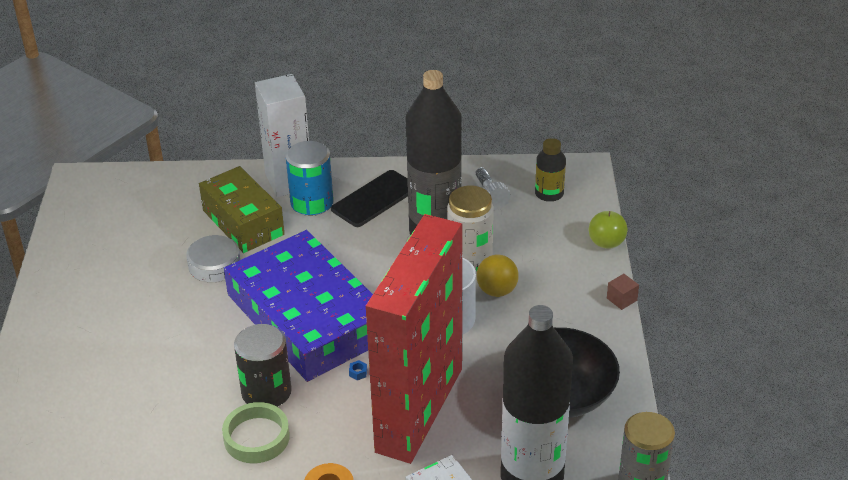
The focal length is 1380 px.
Along its longest axis, the can at pixel (309, 178) measures 0.13 meters.
From where the picture was taken, the box at pixel (303, 302) is about 2.10 meters away.
From where the picture was taken, the ball is about 2.15 meters away.
Looking at the bottle at pixel (536, 401) and the can at pixel (309, 178), the camera sits closer to the bottle.
Side to side, the width of the ball is about 0.07 meters.
